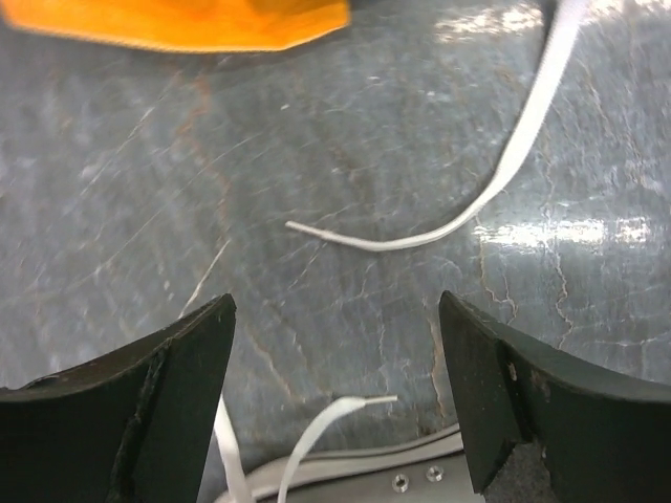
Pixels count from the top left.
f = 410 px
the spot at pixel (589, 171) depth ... 7 inches
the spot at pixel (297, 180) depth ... 8 inches
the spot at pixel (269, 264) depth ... 9 inches
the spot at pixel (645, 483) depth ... 2 inches
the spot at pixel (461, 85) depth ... 7 inches
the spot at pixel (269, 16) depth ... 8 inches
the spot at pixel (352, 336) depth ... 9 inches
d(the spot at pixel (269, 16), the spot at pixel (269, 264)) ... 5 inches
